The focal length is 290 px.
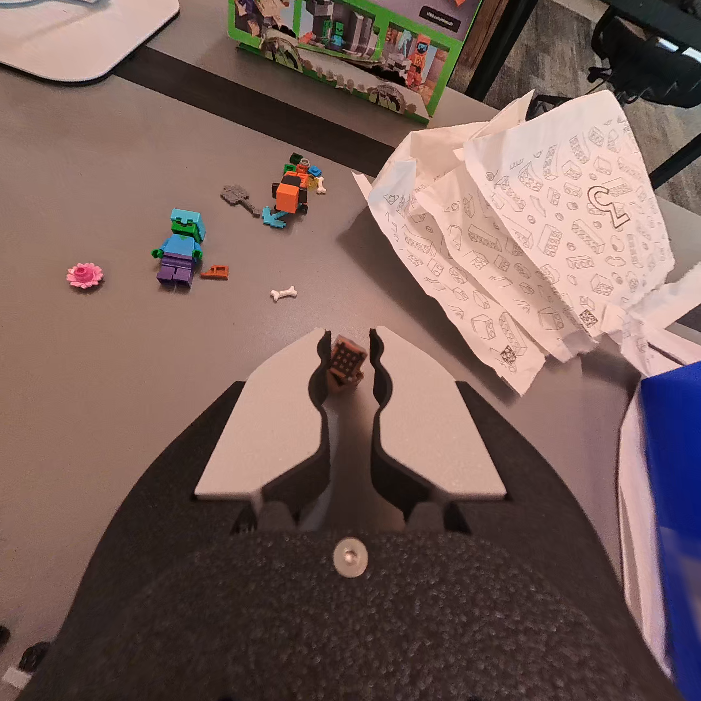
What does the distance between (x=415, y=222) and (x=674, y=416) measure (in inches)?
8.48

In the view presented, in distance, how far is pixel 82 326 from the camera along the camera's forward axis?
5.82 inches

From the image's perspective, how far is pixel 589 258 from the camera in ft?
0.709

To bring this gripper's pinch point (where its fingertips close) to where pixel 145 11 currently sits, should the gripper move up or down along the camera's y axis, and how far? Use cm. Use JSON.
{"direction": "up", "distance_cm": 27.8}

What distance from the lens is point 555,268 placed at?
20.6 cm

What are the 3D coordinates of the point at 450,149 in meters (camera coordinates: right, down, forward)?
(0.078, -0.158, 0.230)

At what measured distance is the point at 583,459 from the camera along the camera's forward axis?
187 millimetres

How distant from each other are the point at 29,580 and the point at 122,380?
7.9 cm

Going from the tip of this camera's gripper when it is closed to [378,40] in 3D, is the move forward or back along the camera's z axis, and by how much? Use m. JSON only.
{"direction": "forward", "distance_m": 0.098}

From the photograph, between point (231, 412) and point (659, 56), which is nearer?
point (231, 412)

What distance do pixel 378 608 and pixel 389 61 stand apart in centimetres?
35.4

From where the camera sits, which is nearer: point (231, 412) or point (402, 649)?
point (402, 649)

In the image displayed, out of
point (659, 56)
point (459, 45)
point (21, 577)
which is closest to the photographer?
point (21, 577)

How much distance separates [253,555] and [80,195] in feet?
0.754

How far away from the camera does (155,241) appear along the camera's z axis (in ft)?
0.574

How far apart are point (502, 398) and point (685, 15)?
1.686m

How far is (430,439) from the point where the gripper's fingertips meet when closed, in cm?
7.9

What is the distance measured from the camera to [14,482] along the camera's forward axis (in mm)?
119

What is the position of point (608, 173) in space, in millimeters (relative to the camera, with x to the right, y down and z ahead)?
(219, -150, 250)

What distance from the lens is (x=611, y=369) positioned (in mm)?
229

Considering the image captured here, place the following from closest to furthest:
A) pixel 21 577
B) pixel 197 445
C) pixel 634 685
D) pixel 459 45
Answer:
pixel 634 685 → pixel 197 445 → pixel 21 577 → pixel 459 45

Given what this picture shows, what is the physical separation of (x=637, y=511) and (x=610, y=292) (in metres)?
0.145

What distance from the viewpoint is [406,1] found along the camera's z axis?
22.1cm

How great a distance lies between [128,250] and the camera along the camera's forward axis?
16.9cm

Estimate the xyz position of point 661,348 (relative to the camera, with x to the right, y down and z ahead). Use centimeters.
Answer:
(26.3, -0.2, 24.9)

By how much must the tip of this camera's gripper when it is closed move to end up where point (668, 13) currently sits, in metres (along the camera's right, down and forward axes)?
(1.041, -1.093, 0.818)

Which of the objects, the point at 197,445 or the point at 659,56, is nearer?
the point at 197,445
